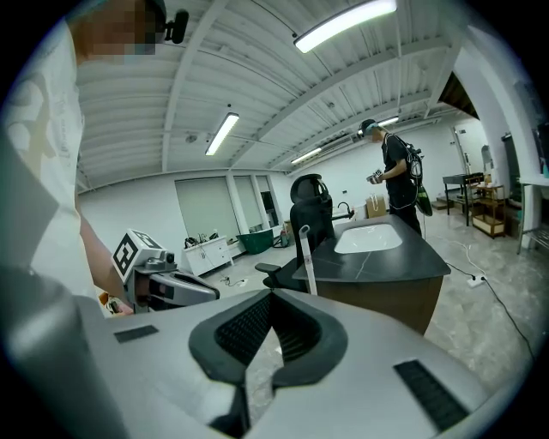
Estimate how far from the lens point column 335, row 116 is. Approximately 252.9 centimetres.
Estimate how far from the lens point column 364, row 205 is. Approximately 362.7 centimetres.
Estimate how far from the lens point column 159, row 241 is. Approximately 233.7 centimetres.
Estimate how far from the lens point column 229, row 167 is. Approximately 360.6 centimetres.
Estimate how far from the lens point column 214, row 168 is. Approximately 327.8 centimetres.
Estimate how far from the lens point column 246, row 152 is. Approximately 307.3 centimetres.
